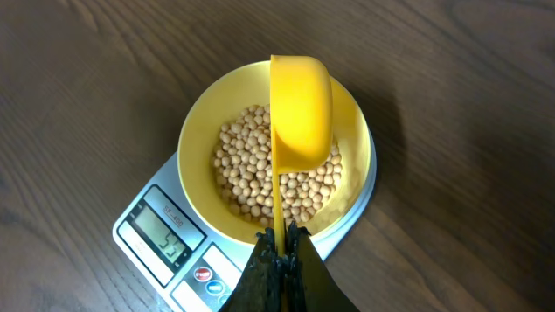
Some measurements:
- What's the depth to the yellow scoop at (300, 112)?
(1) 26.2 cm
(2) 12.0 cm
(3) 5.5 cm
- 2
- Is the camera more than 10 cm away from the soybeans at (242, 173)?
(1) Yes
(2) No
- 1
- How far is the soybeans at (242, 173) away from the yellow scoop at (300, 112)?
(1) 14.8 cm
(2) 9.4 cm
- 2
